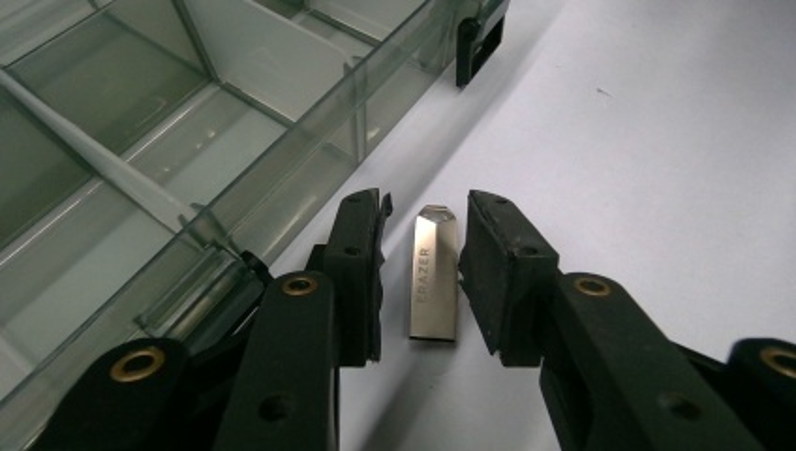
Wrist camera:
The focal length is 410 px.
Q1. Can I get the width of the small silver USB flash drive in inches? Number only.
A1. 0.5

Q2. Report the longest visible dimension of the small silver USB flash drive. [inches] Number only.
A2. 1.5

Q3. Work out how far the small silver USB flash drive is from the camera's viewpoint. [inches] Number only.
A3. 4.3

